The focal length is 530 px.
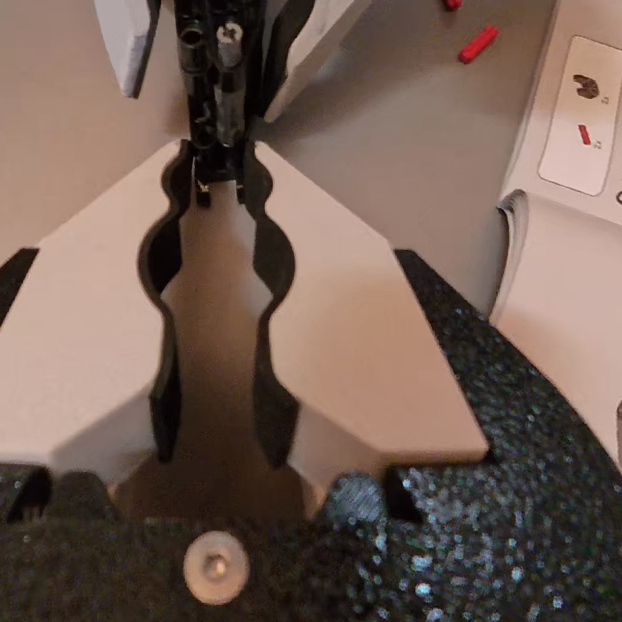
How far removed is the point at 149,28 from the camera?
0.345 ft

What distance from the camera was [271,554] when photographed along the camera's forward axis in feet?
0.187

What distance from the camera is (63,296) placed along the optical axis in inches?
3.21

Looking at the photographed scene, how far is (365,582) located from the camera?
57 millimetres

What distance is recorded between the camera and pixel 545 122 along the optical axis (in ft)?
0.549

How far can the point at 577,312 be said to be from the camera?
0.142m

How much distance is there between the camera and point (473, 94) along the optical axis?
0.558ft

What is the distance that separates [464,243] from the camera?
0.163 m

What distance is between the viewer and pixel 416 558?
0.194 ft
